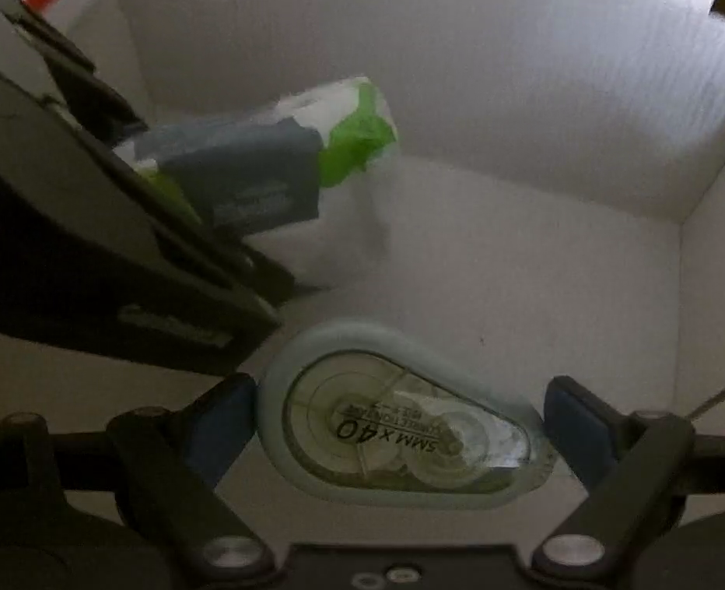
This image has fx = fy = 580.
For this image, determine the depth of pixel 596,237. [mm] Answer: Roughly 238 millimeters from the viewpoint.
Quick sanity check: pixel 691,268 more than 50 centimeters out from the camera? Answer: nope
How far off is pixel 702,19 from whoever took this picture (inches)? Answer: Around 6.4 inches.
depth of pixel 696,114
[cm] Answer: Roughly 19.8 centimeters.
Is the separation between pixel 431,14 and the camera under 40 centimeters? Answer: yep
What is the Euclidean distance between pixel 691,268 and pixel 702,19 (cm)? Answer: That's roughly 10.9 centimeters.
